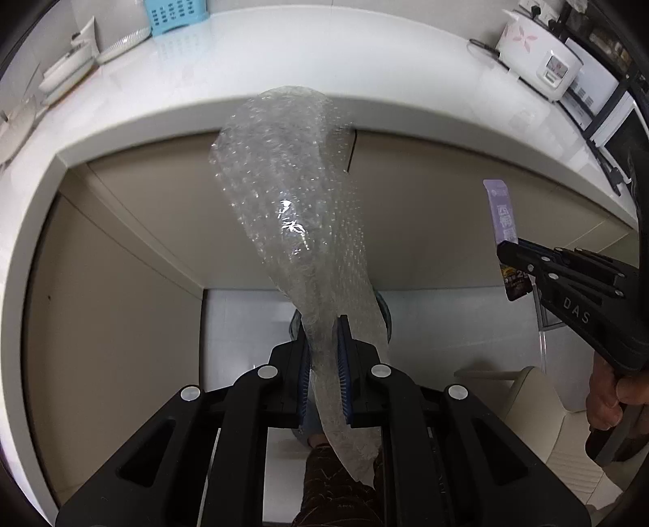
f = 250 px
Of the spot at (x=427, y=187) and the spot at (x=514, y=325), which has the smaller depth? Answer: The spot at (x=427, y=187)
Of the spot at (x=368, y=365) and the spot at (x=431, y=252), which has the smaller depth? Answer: The spot at (x=368, y=365)
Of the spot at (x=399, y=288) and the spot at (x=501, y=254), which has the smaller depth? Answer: The spot at (x=501, y=254)
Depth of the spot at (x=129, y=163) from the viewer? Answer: 24.6 centimeters
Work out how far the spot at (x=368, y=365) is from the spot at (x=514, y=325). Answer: 136.8 centimeters
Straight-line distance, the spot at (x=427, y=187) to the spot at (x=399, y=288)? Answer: 61.8 centimeters
